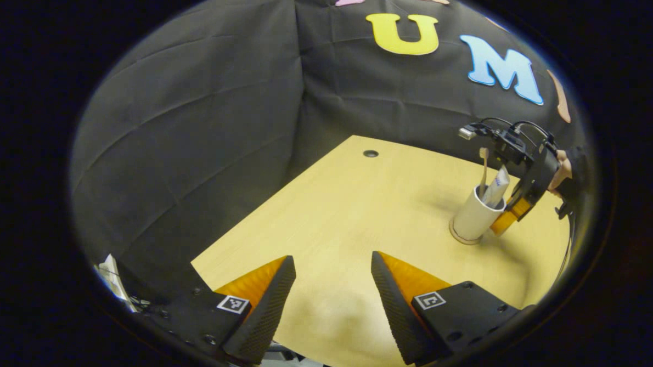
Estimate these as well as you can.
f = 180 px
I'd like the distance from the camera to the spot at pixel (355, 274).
0.287 m
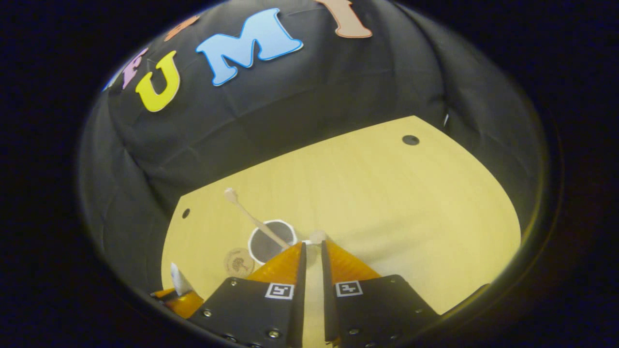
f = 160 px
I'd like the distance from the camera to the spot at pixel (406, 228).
0.226 m
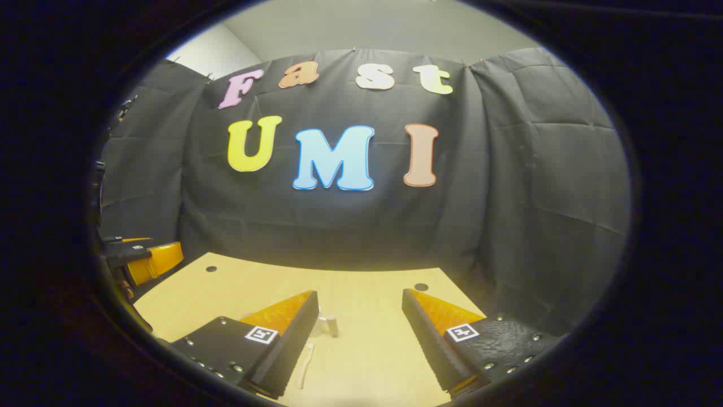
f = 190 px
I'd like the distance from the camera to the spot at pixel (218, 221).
0.734 m
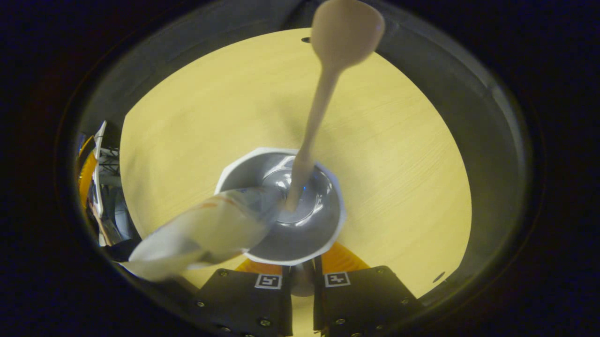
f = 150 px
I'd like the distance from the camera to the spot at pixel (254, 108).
0.189 m
